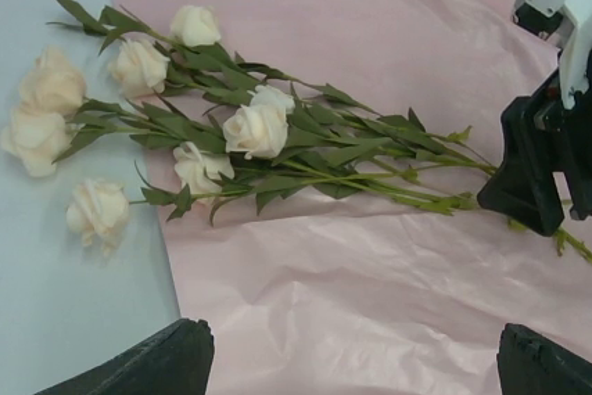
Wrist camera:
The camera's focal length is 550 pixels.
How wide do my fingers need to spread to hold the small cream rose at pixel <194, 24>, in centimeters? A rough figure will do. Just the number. 4
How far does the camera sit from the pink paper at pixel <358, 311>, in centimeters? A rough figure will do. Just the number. 38
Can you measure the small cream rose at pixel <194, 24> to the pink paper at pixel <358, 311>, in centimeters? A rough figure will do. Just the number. 25
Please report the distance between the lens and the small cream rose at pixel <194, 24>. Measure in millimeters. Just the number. 417
